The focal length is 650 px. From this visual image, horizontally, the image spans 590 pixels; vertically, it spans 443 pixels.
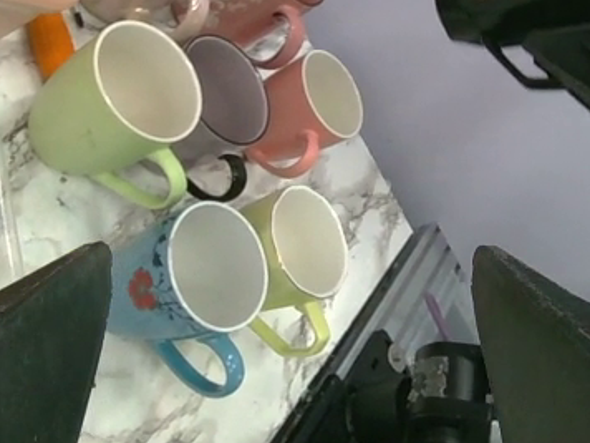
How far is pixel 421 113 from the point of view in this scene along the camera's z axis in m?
0.769

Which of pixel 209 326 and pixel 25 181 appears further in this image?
pixel 25 181

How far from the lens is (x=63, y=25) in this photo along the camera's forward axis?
46.4 centimetres

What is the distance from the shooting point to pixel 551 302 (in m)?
0.106

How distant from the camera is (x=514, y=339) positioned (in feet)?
0.385

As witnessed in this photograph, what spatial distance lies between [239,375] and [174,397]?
0.291 ft

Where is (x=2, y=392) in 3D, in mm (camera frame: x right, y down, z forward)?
(-44, 26, 102)

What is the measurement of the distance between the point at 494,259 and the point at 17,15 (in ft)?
1.099

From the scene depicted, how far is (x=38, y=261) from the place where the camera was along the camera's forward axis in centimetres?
42.9

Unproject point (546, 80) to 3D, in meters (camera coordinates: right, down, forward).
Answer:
(0.160, -0.090, 0.403)

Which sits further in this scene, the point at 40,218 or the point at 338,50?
the point at 338,50

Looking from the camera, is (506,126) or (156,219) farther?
(506,126)

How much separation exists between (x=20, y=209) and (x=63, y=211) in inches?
1.19

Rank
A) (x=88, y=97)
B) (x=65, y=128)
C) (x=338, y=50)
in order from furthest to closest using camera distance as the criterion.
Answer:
(x=338, y=50) > (x=65, y=128) > (x=88, y=97)

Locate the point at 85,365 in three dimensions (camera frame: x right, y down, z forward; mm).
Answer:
(-42, 29, 136)

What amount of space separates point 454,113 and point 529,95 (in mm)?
88

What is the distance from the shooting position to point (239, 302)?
0.430 m

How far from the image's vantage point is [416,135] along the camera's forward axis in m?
0.786

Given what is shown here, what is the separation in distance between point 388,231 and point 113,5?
0.407 m

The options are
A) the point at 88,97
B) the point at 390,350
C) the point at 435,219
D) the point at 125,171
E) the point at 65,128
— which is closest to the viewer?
the point at 88,97

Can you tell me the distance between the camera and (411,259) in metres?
0.776

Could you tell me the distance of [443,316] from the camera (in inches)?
31.34

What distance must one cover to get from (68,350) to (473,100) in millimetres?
675
